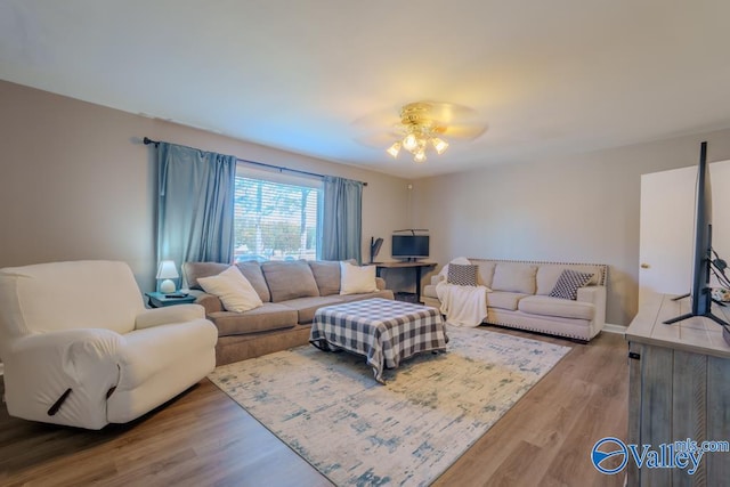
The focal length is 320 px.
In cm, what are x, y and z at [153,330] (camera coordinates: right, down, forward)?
(-143, 58, 215)

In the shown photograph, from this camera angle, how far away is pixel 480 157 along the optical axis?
463 centimetres

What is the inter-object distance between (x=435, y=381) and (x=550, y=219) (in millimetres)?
3289

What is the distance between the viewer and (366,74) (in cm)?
232

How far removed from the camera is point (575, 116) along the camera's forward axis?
307cm

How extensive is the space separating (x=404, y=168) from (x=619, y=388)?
4012 millimetres

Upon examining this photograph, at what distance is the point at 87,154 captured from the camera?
294 cm

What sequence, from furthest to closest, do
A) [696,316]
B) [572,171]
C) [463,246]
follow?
1. [463,246]
2. [572,171]
3. [696,316]

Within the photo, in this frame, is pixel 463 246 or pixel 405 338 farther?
pixel 463 246

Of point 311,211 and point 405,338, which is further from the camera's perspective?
point 311,211

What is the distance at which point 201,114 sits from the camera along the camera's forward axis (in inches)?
126

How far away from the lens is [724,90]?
8.32 ft

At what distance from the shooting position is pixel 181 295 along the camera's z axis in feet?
9.59

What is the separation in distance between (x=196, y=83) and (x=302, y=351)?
256 centimetres

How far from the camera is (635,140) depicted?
3791mm

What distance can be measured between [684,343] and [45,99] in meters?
4.47

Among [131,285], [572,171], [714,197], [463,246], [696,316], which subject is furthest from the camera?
[463,246]

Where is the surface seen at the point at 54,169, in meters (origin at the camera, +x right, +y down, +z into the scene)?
(-2.70, -0.65, 2.78)

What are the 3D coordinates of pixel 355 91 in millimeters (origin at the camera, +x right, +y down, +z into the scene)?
(-79, -1234, 2594)

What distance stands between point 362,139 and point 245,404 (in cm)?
296

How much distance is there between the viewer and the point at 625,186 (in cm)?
398

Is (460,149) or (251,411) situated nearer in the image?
(251,411)

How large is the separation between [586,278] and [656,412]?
10.5ft
